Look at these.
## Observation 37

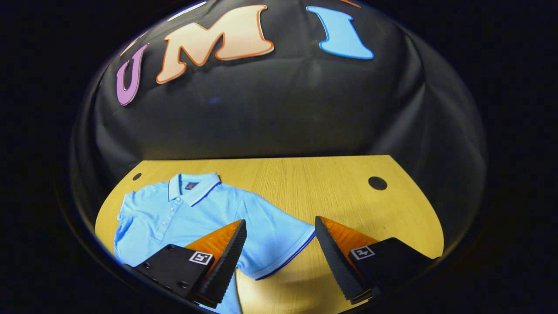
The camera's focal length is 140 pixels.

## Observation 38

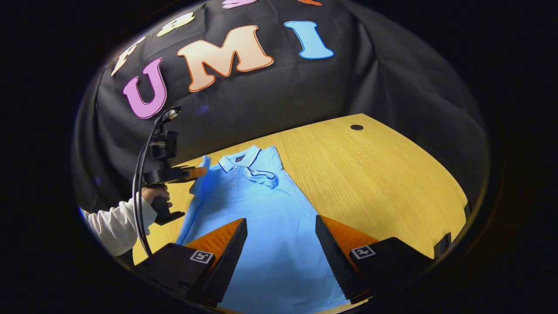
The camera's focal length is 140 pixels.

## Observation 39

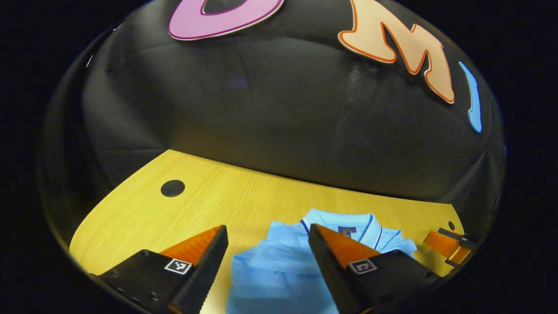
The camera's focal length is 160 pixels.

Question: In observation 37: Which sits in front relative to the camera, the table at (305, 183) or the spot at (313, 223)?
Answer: spot at (313, 223)

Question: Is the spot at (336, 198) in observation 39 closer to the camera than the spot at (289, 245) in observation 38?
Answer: No

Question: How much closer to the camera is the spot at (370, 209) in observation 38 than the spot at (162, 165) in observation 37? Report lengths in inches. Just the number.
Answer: 7.2

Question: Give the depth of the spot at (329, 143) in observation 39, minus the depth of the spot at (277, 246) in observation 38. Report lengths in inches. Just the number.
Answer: 2.8

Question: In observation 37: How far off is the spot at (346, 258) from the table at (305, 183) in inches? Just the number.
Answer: 9.7

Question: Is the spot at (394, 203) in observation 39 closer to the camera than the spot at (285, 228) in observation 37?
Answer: No

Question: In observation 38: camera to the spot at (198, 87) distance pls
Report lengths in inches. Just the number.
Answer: 16.2

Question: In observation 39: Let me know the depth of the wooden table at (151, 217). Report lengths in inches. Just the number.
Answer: 6.8

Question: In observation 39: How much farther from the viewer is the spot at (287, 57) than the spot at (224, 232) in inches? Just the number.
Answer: 3.6

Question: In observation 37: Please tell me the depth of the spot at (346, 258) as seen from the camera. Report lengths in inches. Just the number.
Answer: 2.5

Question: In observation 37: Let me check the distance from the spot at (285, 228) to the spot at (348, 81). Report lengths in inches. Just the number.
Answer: 16.4

